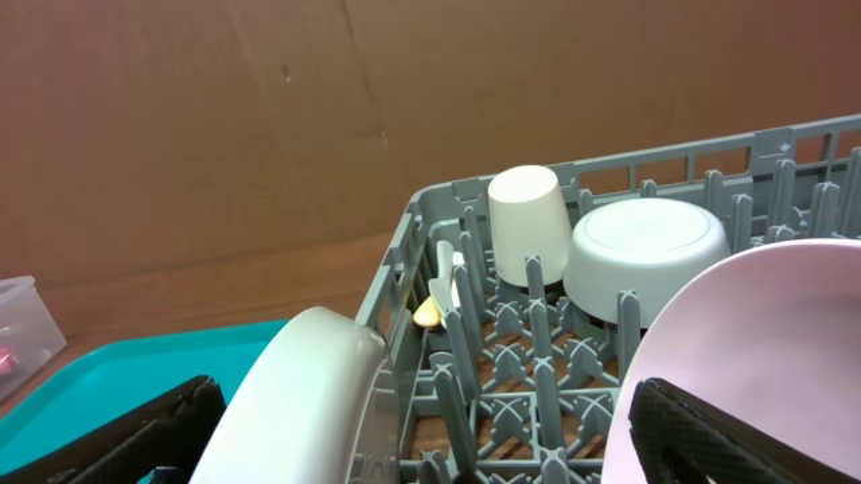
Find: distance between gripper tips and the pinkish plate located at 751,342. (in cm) 11.8
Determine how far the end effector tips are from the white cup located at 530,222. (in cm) 26.2
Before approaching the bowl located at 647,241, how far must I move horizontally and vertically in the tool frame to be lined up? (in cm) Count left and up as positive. (-14.5, -4.9)
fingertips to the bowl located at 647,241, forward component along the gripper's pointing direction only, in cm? 19.0
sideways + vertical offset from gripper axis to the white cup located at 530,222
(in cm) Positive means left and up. (-7.9, -5.7)
